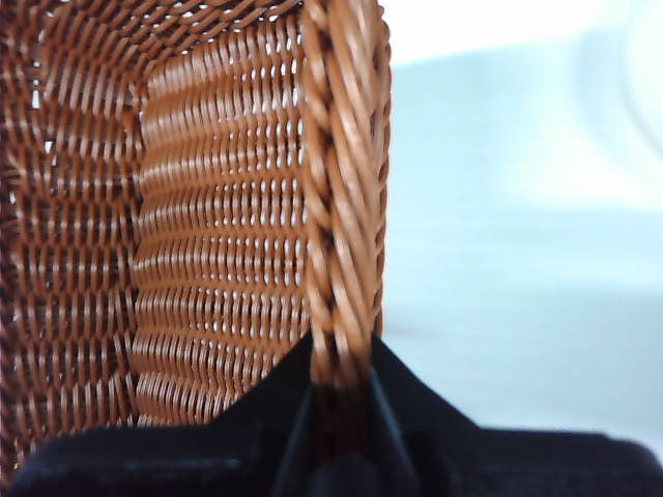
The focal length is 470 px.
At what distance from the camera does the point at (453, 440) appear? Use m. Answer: 0.07 meters
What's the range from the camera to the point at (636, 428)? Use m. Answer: 0.23 meters
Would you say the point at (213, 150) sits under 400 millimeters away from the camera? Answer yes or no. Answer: yes
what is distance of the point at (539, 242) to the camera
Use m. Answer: 0.27 meters
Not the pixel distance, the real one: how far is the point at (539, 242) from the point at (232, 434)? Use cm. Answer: 25 centimeters
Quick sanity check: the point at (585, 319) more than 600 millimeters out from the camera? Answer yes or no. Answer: no
